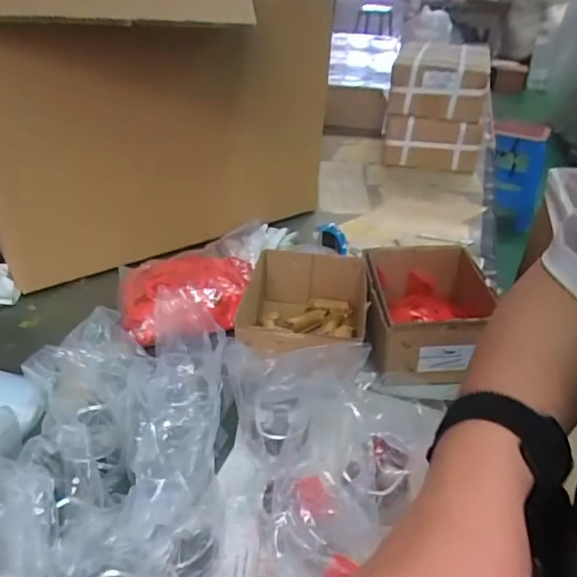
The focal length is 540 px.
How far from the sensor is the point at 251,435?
1.882 ft

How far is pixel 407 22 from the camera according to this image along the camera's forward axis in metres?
2.442

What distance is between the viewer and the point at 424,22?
2.600 metres

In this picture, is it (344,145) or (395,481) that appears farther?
(344,145)

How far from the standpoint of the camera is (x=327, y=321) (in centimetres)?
75.2

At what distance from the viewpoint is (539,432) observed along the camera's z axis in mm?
269

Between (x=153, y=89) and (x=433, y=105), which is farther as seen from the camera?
(x=433, y=105)

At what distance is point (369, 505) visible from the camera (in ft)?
1.396

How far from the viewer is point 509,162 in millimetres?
2505

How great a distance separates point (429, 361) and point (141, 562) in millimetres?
386

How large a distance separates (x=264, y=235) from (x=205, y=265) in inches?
7.11

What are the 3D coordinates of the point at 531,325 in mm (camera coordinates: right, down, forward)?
(139, 21, 312)

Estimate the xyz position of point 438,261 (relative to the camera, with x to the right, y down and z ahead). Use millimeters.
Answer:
(213, -38, 772)

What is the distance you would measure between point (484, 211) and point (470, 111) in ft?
0.868

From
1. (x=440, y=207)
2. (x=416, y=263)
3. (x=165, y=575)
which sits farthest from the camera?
(x=440, y=207)

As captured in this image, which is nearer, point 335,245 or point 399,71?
point 335,245

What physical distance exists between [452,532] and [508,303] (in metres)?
0.167

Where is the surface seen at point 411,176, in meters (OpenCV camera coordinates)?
(0.282, -0.257, 1.247)

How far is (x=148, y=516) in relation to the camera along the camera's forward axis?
43.6cm

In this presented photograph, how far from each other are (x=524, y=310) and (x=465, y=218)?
0.802 m

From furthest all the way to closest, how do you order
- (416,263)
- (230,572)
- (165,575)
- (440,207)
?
(440,207) → (416,263) → (230,572) → (165,575)

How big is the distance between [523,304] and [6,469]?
45.1 cm

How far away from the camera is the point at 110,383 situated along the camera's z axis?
55.5cm
